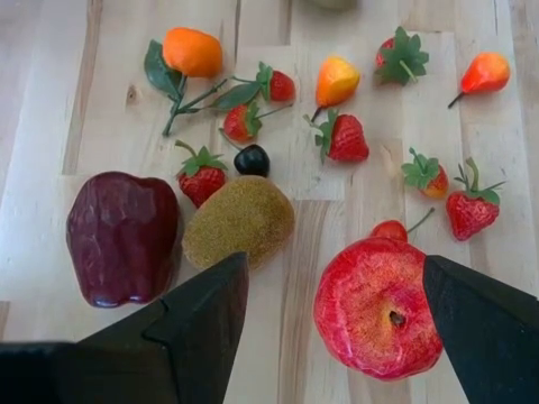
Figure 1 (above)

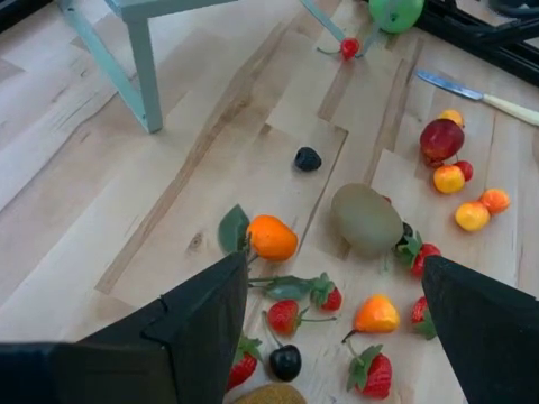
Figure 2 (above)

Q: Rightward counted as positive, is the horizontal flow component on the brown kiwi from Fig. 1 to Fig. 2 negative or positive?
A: Positive
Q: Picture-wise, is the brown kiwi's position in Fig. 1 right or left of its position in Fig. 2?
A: Left
